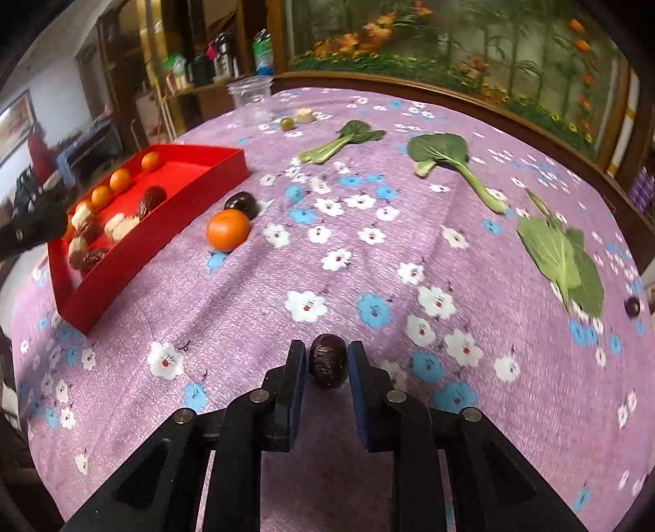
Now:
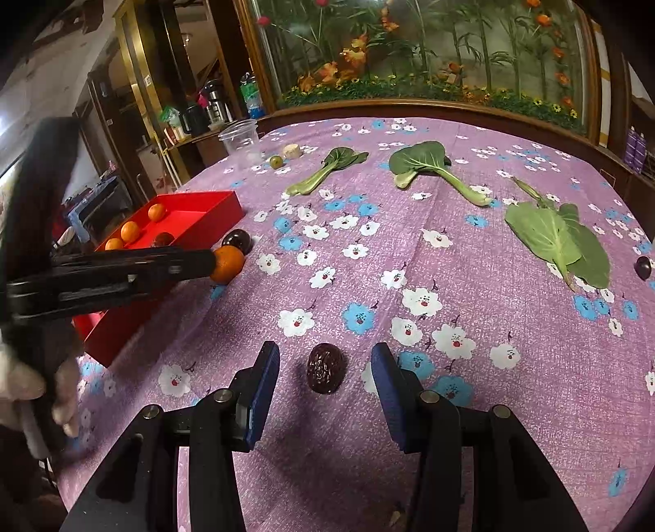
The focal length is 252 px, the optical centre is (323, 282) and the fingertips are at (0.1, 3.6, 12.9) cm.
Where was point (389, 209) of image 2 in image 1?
[407, 196]
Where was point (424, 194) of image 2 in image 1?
[442, 187]
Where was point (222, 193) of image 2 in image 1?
[228, 150]
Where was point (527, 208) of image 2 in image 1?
[539, 224]
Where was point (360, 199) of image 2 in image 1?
[378, 180]
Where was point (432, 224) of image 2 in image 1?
[450, 222]
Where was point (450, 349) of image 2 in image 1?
[460, 355]
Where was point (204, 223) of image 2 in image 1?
[206, 180]
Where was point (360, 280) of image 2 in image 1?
[376, 269]
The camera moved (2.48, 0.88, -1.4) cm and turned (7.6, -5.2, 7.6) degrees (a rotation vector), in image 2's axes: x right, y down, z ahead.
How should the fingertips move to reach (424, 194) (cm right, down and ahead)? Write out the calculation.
In image 1: (442, 187)
Lens distortion: too large to triangulate
Depth: about 24.1 cm
Right of the camera: about 10.7 cm
Down from the camera: about -9.3 cm
From the fingertips = (right, down, depth) - fingertips = (10.7, -9.3, 24.1) - (0.1, 3.6, 12.9) = (10.6, -12.9, 11.2) cm
Is that point where the fingertips would close? no
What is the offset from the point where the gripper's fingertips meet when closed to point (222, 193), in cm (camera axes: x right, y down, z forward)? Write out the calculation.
In image 1: (228, 150)
Lens distortion: too large to triangulate
Depth: about 27.3 cm
Right of the camera: about -12.2 cm
Down from the camera: about -10.7 cm
From the fingertips = (right, down, depth) - fingertips = (-12.2, -10.7, 27.3) - (0.1, 3.6, 12.9) = (-12.3, -14.3, 14.4) cm
Is that point where the fingertips would close? no
